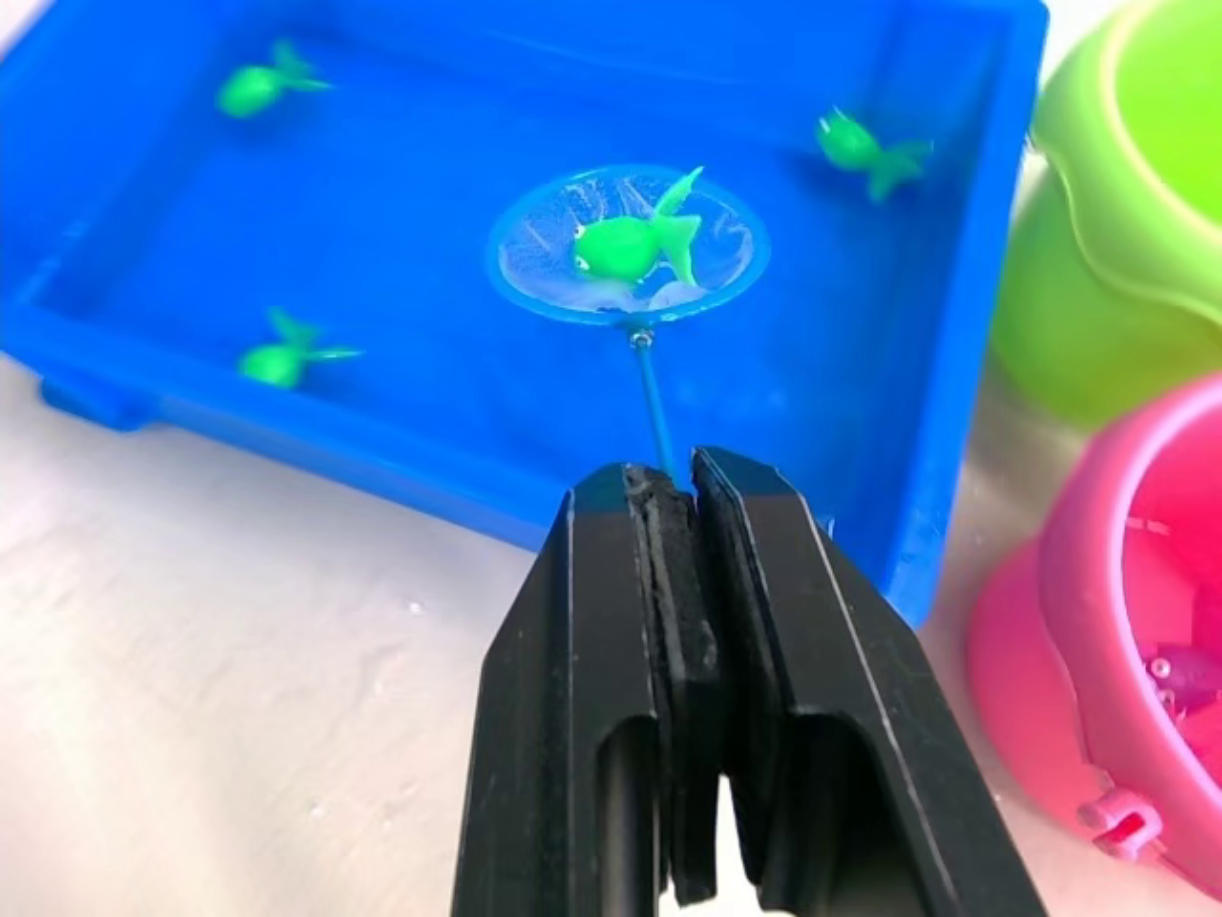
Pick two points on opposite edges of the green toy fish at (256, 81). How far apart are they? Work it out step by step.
True span ≈ 3.6 cm
Edge pixels: (217, 95), (307, 63)
Apparent span = sqrt((307 - 217)^2 + (95 - 63)^2) = 96 px
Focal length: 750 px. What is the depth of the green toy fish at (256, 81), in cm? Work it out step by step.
Distance = focal length * true span / apparent span = 750 * 3.6 / 96 = 28.1 cm
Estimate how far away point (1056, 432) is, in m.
0.240
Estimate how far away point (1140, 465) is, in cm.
14.4
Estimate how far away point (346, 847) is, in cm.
19.8
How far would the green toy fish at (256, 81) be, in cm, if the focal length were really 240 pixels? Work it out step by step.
Distance = focal length * true span / apparent span = 240 * 3.6 / 96 = 9.0 cm
